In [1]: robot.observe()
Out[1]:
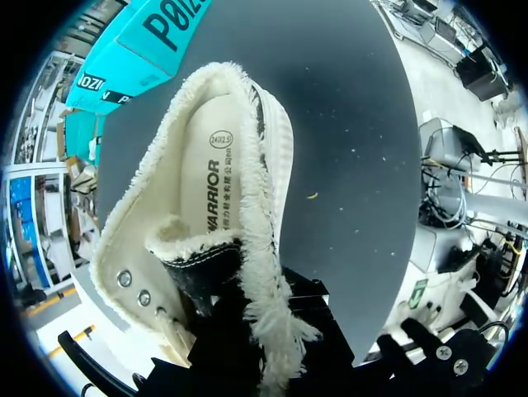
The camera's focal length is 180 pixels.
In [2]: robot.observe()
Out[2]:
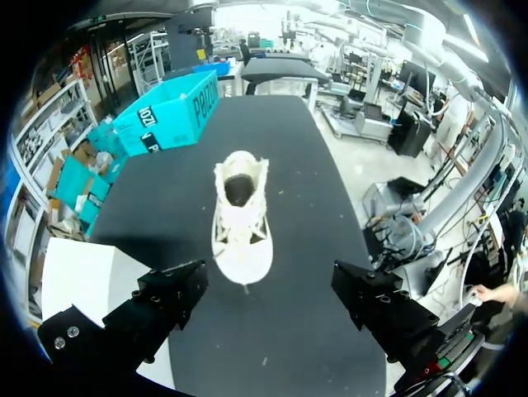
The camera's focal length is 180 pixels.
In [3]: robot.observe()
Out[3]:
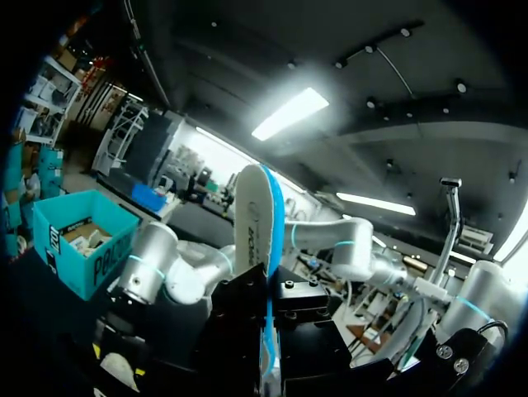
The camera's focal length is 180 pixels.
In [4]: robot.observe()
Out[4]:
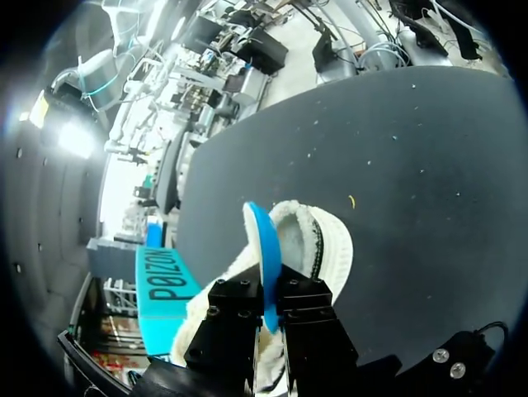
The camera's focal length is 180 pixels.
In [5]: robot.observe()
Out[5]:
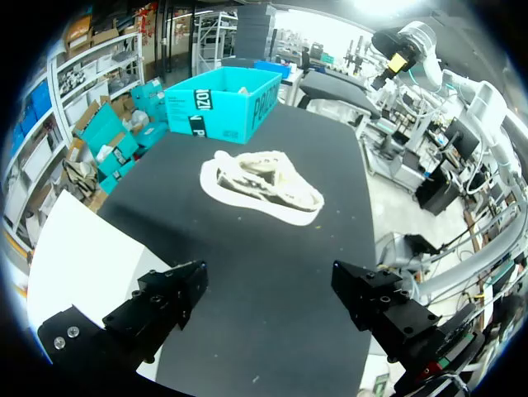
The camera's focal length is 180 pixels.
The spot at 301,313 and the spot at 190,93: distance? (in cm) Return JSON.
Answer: {"value_cm": 57.3}
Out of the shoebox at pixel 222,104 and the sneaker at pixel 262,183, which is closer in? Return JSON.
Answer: {"value": "sneaker"}
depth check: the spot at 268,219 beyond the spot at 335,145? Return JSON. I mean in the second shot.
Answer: {"value": false}
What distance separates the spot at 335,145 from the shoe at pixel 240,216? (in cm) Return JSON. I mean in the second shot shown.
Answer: {"value_cm": 179.4}
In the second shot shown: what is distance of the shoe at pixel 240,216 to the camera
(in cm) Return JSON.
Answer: {"value_cm": 23.8}
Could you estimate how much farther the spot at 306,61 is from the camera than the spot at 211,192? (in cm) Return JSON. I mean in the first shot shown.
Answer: {"value_cm": 8.0}
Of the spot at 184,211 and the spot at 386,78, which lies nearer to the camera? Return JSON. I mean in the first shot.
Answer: {"value": "spot at 184,211"}
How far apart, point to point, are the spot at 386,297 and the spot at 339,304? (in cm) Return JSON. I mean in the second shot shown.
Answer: {"value_cm": 23.1}
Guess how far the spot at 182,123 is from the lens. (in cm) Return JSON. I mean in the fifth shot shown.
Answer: {"value_cm": 46.3}
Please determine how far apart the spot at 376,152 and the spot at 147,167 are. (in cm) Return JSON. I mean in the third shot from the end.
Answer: {"value_cm": 324.9}
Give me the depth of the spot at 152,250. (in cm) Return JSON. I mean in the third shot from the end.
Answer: {"value_cm": 32.0}
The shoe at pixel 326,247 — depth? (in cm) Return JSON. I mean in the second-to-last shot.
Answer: {"value_cm": 11.5}
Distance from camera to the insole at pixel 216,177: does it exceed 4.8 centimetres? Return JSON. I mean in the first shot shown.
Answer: {"value": true}
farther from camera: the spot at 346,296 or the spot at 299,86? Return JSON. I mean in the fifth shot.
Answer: {"value": "spot at 299,86"}
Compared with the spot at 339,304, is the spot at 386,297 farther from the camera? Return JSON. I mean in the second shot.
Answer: {"value": false}
